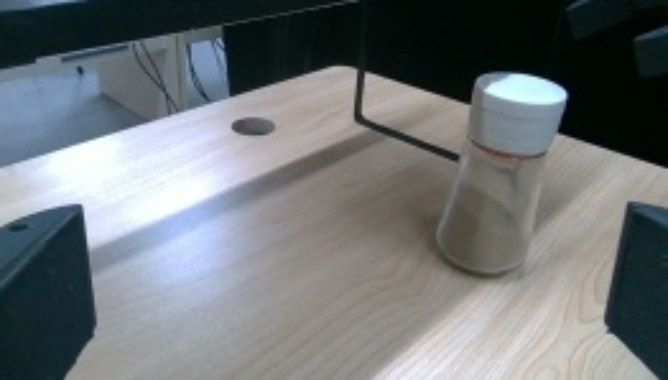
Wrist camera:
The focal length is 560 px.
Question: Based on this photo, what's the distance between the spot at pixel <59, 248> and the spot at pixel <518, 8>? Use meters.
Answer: A string stretched from the spot at pixel <59, 248> to the spot at pixel <518, 8> would measure 1.137 meters.

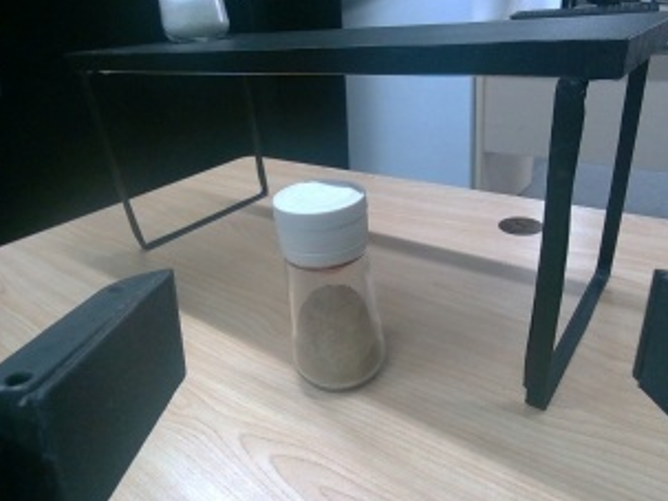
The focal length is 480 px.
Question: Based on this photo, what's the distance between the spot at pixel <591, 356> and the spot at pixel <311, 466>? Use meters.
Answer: A string stretched from the spot at pixel <591, 356> to the spot at pixel <311, 466> would measure 0.252 meters.

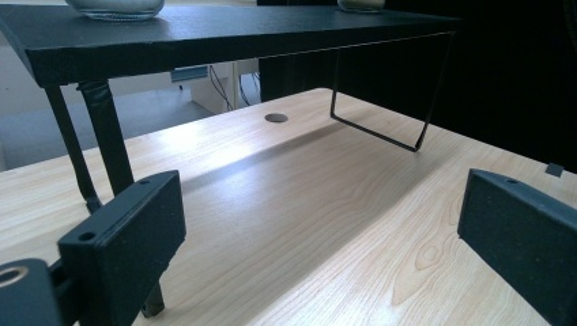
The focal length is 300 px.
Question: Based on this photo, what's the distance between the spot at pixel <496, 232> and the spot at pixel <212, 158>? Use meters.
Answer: A string stretched from the spot at pixel <496, 232> to the spot at pixel <212, 158> would measure 0.548 meters.

